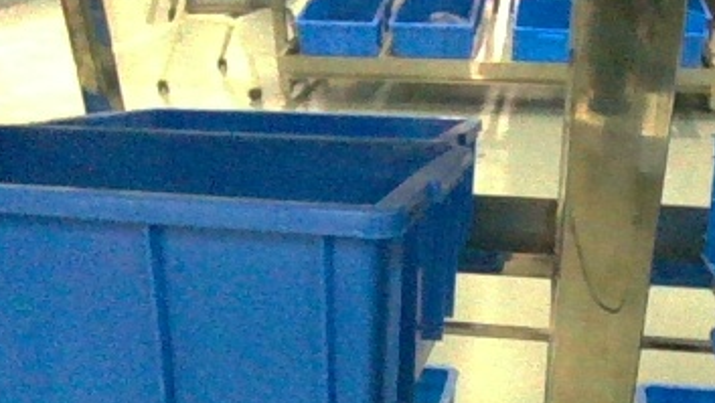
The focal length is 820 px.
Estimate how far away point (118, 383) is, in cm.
49.5
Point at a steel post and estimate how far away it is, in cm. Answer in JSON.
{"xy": [610, 286], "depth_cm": 34.9}
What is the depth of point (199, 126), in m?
1.077
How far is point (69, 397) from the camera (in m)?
0.505
